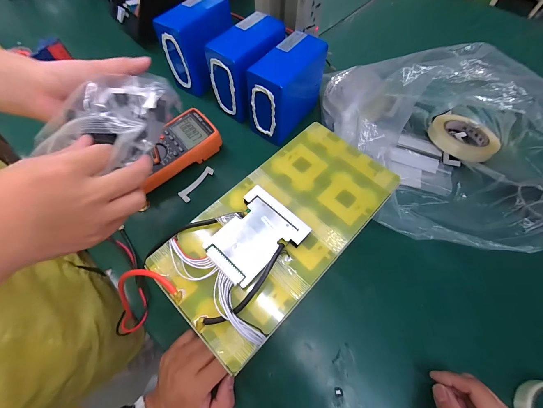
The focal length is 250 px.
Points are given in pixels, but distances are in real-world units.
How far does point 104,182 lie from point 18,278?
18.9 cm

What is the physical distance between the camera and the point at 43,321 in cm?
30.3

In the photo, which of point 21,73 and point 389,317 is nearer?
point 21,73

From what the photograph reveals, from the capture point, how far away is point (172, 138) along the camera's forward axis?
454 mm

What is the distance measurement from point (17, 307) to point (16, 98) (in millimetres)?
225

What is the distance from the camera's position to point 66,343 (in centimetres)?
33.2

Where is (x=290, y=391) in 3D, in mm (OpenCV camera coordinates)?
(25, 245, 325)

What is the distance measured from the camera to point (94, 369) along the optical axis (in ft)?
1.316

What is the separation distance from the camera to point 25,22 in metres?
0.863

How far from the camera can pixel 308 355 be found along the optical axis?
0.343 metres

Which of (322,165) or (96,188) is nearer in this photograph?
(96,188)

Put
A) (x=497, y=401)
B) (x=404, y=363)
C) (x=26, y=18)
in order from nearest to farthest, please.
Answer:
(x=497, y=401) → (x=404, y=363) → (x=26, y=18)

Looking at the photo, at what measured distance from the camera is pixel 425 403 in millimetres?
324

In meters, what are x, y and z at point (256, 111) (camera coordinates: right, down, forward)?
(-0.027, -0.173, 0.463)

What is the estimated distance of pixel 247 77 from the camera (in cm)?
41.5

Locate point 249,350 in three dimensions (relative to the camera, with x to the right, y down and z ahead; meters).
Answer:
(-0.019, 0.131, 0.222)

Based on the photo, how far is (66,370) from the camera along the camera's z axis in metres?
0.345

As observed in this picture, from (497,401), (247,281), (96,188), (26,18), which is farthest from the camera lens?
(26,18)

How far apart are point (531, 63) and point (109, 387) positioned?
4.941 ft

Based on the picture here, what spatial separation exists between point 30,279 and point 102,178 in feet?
0.663

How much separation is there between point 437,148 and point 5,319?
2.256ft

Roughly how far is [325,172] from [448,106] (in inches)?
15.44

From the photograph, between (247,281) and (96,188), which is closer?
(96,188)
